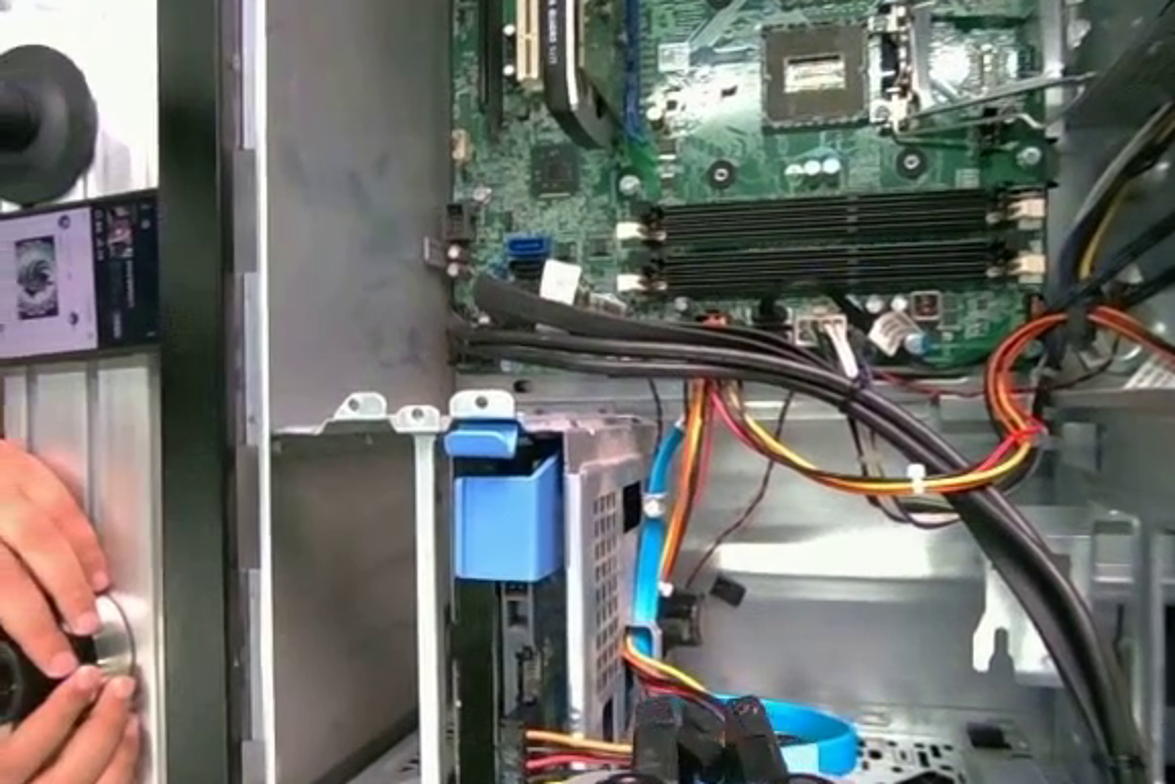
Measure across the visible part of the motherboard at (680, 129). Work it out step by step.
Real span ≈ 24.5 cm
Endpoints: (455, 120), (1052, 144)
Span in the image = sqrt((1052 - 455)^2 + (144 - 120)^2) = 597 px
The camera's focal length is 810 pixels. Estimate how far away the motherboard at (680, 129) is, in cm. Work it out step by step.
Depth = focal length * real span / span in the image = 810 * 24.5 / 597 = 33.2 cm
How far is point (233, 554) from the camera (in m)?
0.20
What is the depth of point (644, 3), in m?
0.34
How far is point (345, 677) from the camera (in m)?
0.27
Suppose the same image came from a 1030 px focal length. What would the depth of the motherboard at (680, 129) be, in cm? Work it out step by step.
Depth = focal length * real span / span in the image = 1030 * 24.5 / 597 = 42.3 cm
